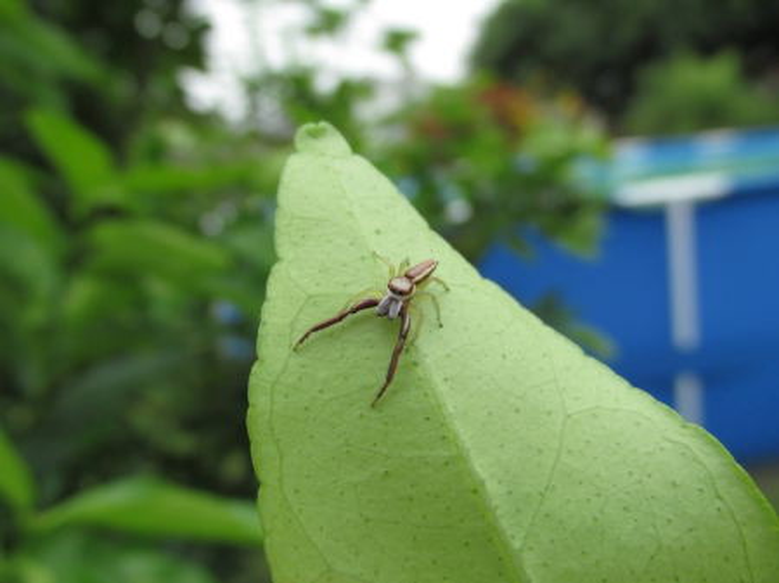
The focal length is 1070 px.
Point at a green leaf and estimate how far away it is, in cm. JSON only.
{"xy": [158, 512], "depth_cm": 33.9}
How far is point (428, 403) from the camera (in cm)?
21.1
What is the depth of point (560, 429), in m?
0.209
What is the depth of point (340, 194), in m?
0.230
